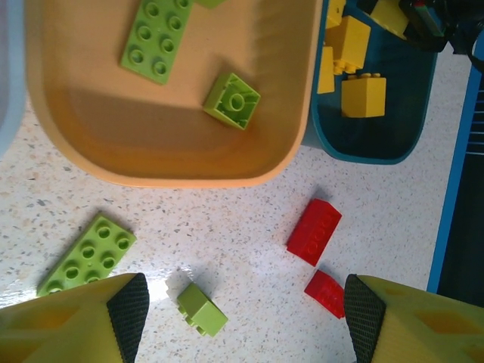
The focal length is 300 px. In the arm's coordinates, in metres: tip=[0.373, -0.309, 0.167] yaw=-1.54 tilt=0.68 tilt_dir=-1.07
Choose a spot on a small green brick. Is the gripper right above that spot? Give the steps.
Small green brick: pixel (202, 308)
Spot straight below the gripper: (127, 197)
Gap right in the image ≈ 0.043 m
Gap up in the image ≈ -0.090 m
Image right, in the arm's axes = (cos(yaw), sin(yaw)) = (cos(-1.54), sin(-1.54)) = (0.031, -1.000)
Image up, in the arm's axes = (-sin(yaw), cos(yaw)) = (1.000, 0.031)
Move = gap right × image right + gap up × image up = 0.043 × (0.031, -1.000) + (-0.090) × (1.000, 0.031) = (-0.089, -0.046) m
Target = tip + move = (0.373, -0.309) + (-0.089, -0.046) = (0.284, -0.355) m
Length of the move = √((-0.089)² + (-0.046)²) = 0.100 m
Lined up (within 0.02 m)? 0.100 ≥ 0.02, so no
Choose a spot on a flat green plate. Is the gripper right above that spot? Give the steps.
Flat green plate: pixel (88, 254)
Spot straight below the gripper: (127, 197)
Gap right in the image ≈ -0.030 m
Gap up in the image ≈ -0.035 m
Image right, in the arm's axes = (cos(yaw), sin(yaw)) = (cos(-1.54), sin(-1.54)) = (0.031, -1.000)
Image up, in the arm's axes = (-sin(yaw), cos(yaw)) = (1.000, 0.031)
Move = gap right × image right + gap up × image up = -0.030 × (0.031, -1.000) + (-0.035) × (1.000, 0.031) = (-0.036, 0.029) m
Target = tip + move = (0.373, -0.309) + (-0.036, 0.029) = (0.337, -0.280) m
Length of the move = √((-0.036)² + 0.029²) = 0.046 m
Lined up (within 0.02 m)? 0.046 ≥ 0.02, so no
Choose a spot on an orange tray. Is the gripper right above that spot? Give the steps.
Orange tray: pixel (173, 162)
Spot straight below the gripper: (127, 197)
Gap right in the image ≈ 0.029 m
Gap up in the image ≈ 0.025 m
Image right, in the arm's axes = (cos(yaw), sin(yaw)) = (cos(-1.54), sin(-1.54)) = (0.031, -1.000)
Image up, in the arm's axes = (-sin(yaw), cos(yaw)) = (1.000, 0.031)
Move = gap right × image right + gap up × image up = 0.029 × (0.031, -1.000) + 0.025 × (1.000, 0.031) = (0.026, -0.028) m
Target = tip + move = (0.373, -0.309) + (0.026, -0.028) = (0.399, -0.337) m
Length of the move = √(0.026² + (-0.028)²) = 0.038 m
Lined up (within 0.02 m)? 0.038 ≥ 0.02, so no
